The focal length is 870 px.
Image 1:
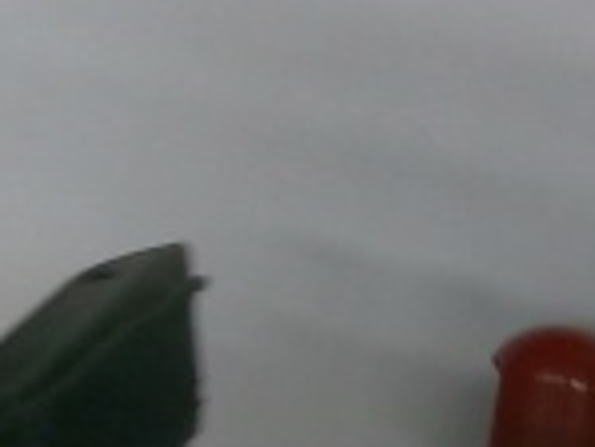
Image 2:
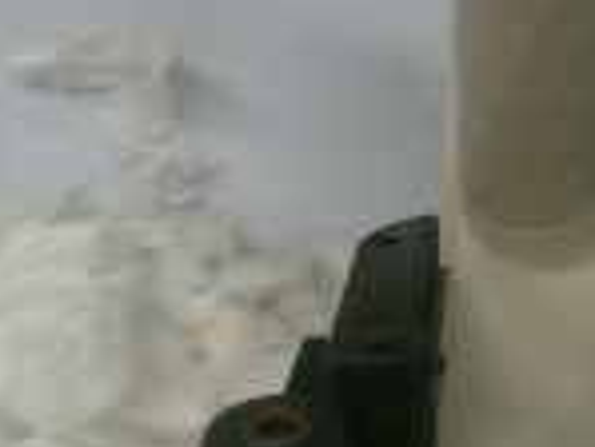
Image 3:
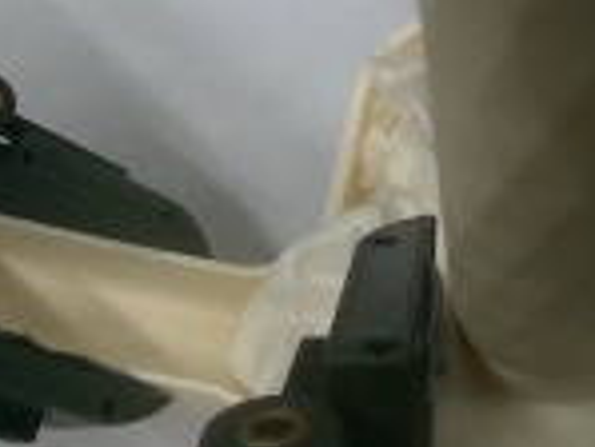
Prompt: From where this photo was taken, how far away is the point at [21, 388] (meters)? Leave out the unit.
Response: 0.146

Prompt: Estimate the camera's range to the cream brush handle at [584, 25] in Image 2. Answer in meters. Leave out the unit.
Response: 0.069

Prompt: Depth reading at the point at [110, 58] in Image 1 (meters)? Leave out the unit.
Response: 0.182

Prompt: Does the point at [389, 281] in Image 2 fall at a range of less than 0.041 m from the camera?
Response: No

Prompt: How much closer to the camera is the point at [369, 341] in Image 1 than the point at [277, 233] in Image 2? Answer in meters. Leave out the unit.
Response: 0.073

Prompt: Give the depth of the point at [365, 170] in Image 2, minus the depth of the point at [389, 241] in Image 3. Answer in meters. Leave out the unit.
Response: 0.122

